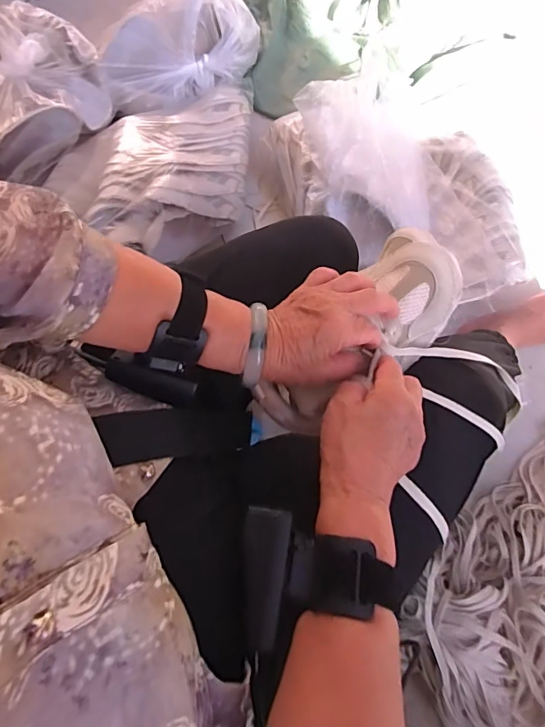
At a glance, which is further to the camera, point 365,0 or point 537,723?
point 365,0

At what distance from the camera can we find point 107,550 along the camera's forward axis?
0.722 ft

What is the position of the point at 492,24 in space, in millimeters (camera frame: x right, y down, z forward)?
(527, -808, 895)

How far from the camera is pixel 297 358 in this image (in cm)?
35.5

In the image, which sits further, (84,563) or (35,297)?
(35,297)

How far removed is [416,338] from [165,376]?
0.751 ft

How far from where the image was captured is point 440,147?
74.7cm

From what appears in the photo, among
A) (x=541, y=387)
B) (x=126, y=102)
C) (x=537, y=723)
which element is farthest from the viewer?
(x=126, y=102)

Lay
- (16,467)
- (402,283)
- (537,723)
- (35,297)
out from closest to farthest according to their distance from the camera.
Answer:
(16,467), (35,297), (402,283), (537,723)

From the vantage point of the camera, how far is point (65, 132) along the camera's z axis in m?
0.798

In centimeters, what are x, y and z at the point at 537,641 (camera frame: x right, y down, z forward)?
(32.0, 31.2, 63.3)

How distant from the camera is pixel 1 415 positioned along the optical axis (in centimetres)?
21.7

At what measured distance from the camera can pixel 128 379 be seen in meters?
0.362

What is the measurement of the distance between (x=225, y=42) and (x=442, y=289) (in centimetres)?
74.0

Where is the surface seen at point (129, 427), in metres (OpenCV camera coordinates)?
(-0.090, 0.032, 0.310)

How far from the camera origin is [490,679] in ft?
2.076

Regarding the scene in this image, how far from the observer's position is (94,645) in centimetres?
21.0

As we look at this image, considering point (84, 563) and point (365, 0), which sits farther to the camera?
point (365, 0)

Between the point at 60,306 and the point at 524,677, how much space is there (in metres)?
0.683

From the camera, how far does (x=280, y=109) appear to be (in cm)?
92.4

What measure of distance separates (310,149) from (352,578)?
0.685 meters

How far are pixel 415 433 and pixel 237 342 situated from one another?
14.2cm

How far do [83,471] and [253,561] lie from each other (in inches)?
5.03
